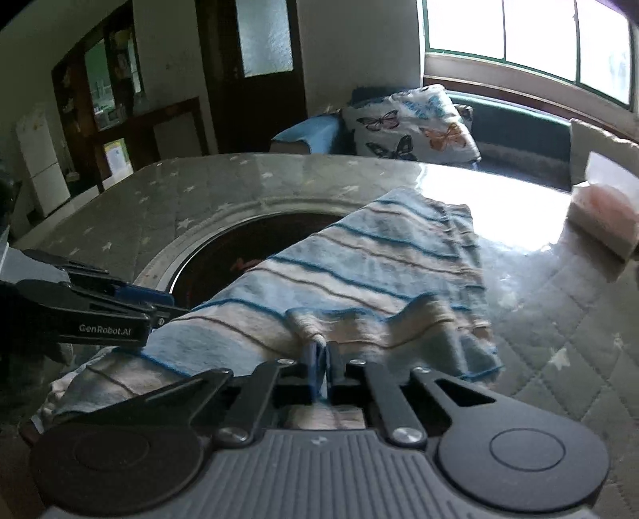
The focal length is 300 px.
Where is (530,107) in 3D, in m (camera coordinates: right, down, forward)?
(1.473, -1.196, 1.436)

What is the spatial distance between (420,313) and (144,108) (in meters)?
2.94

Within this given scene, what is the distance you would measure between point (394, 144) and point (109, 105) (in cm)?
460.3

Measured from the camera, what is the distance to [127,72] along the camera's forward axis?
2.14 meters

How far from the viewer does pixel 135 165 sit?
8.681 ft

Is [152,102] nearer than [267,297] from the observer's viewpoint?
No

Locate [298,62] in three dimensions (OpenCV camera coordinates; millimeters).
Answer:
(-155, -1475, 1645)

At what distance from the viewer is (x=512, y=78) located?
155.3 centimetres

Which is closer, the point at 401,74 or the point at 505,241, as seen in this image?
the point at 505,241

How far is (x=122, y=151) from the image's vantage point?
11.472 feet

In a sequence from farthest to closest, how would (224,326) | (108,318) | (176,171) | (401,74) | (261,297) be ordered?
(401,74) → (176,171) → (261,297) → (224,326) → (108,318)

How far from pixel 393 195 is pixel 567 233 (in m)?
0.25

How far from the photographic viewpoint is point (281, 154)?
0.56m

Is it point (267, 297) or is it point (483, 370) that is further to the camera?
point (267, 297)

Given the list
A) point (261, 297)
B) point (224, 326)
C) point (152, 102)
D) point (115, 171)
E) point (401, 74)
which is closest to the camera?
point (224, 326)

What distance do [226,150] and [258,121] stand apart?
1.286 ft

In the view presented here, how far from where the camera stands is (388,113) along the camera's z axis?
4.298 ft

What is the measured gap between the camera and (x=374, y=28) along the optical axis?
1341 mm

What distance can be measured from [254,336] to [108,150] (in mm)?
4732

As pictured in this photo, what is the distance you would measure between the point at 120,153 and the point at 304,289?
15.837 ft

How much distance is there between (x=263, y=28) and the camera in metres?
1.82

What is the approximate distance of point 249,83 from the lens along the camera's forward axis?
202.6 centimetres

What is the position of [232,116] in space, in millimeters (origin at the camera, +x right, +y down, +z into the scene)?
(-772, -1399, 2235)
